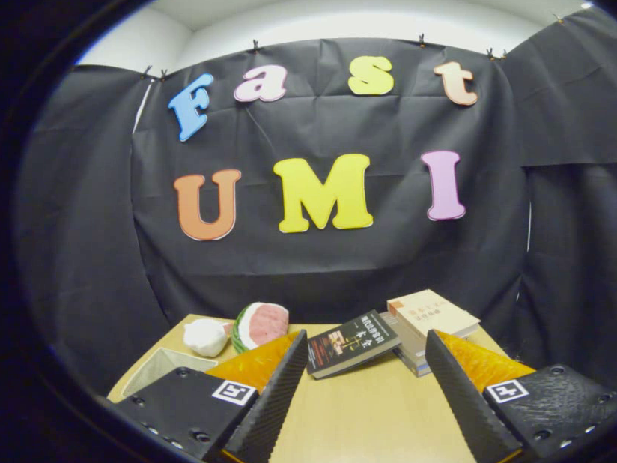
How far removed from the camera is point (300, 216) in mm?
910

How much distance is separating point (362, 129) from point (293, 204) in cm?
42.1

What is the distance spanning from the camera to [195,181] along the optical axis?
3.155ft

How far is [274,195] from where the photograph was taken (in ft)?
3.015

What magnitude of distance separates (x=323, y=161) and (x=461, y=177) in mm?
553

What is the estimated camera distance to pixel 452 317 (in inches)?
20.30

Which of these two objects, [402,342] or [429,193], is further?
[429,193]

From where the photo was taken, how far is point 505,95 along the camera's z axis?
671 mm

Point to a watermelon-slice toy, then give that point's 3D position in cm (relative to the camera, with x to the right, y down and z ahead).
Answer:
[260, 324], at (-15.6, 30.3, 64.5)

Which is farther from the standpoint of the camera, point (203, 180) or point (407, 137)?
point (203, 180)

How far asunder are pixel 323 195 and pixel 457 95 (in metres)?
0.784

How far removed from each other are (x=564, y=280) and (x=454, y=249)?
0.518 m

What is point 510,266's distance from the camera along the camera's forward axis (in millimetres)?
788

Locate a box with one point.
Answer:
[159,368]

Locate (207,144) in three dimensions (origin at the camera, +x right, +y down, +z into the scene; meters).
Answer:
(-0.476, -0.424, 0.941)

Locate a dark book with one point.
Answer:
(352, 343)

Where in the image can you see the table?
[352, 434]

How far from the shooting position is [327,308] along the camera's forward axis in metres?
0.926

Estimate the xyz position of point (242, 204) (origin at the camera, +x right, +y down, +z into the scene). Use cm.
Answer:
(-27.1, -12.1, 94.0)

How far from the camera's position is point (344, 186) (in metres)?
0.874
